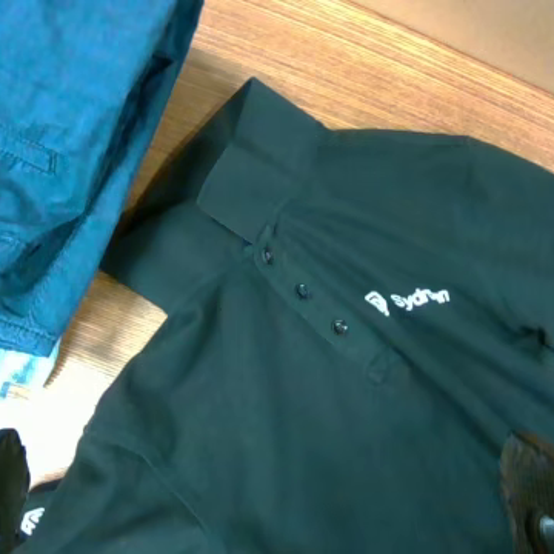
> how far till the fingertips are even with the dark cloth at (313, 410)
0.22 metres forward.
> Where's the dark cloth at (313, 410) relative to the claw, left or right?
I'm going with right.
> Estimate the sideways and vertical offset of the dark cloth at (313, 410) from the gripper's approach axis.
You'd move 0.03 metres right and 0.18 metres down.
